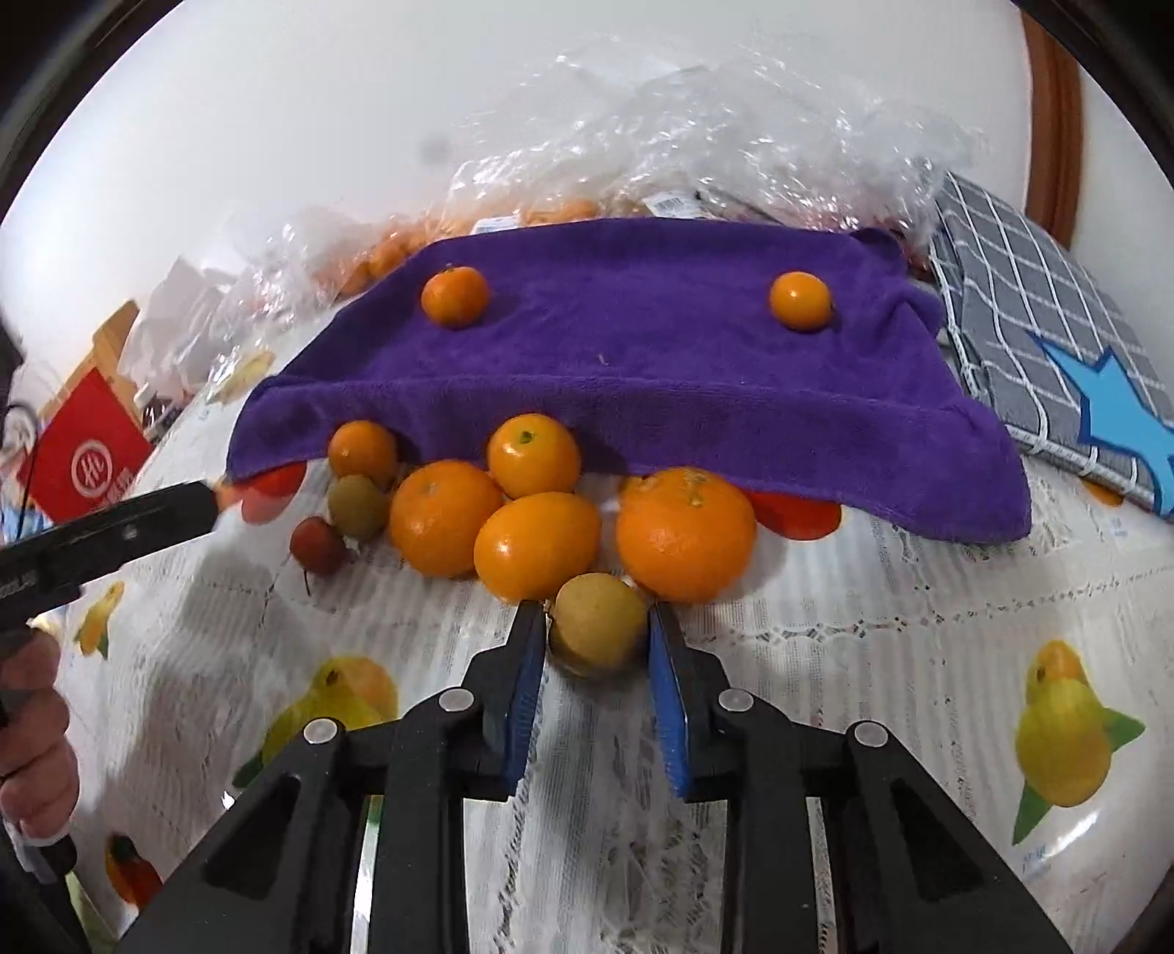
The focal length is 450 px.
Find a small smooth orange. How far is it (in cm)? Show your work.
Pixel: (540, 541)
Edges: (485, 586), (590, 502)
Apparent span = √((590 − 485)² + (586 − 502)²) = 134 px
Physical span ≈ 4.0 cm
Depth = focal length × physical span ÷ apparent span = 450 × 4.0 ÷ 134 = 13.4 cm
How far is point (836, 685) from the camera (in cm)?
10.7
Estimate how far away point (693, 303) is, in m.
0.244
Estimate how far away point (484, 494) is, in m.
0.140
